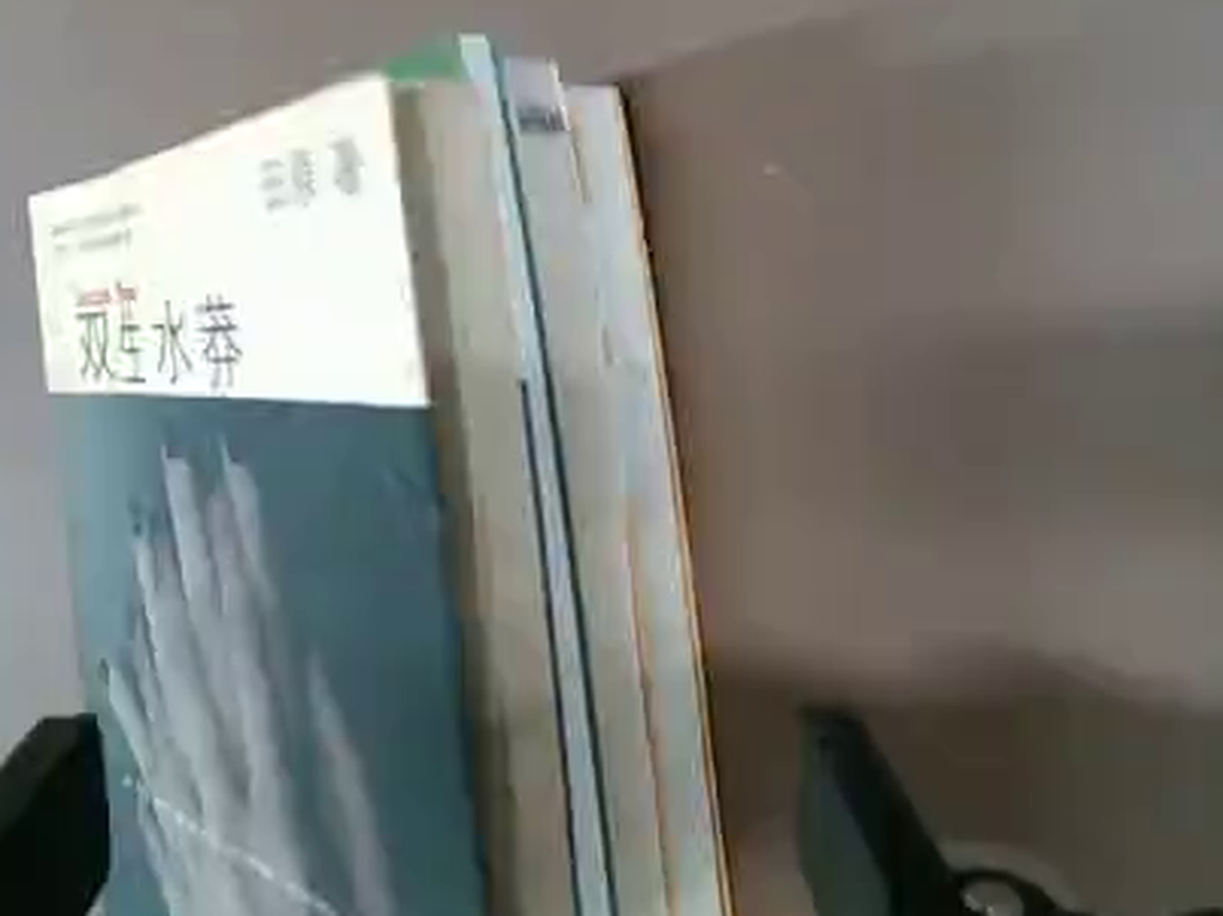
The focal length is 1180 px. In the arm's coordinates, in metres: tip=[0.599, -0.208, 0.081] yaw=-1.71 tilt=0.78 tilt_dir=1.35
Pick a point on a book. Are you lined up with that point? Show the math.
Book: pixel (295, 635)
Spot straight below the gripper: (776, 591)
Error right in the picture ≈ -0.065 m
Error up in the picture ≈ -0.009 m
Picture right, in the arm's axes = (cos(yaw), sin(yaw)) = (cos(-1.71), sin(-1.71)) = (-0.139, -0.990)
Picture up, in the arm's axes = (-sin(yaw), cos(yaw)) = (0.990, -0.139)
Move = error right · picture right + error up · picture up = -0.065 · (-0.139, -0.990) + (-0.009) · (0.990, -0.139) = (0.000, 0.066) m
Target = tip + move = (0.599, -0.208) + (0.000, 0.066) = (0.599, -0.142) m
Distance to move = √(0.000² + 0.066²) = 0.066 m
Lined up (within 0.02 m)? 0.066 ≥ 0.02, so no
